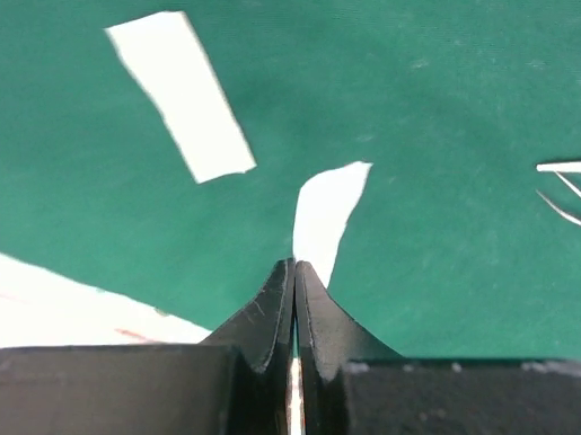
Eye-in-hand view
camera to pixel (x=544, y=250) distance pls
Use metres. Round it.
~0.21 metres
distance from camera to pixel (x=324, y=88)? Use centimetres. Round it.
~16 centimetres
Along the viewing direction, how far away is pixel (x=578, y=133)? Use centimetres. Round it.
~17 centimetres
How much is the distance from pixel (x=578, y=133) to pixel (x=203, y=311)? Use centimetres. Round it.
~21 centimetres
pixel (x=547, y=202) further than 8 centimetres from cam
yes
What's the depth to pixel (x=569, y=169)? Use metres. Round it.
~0.18 metres
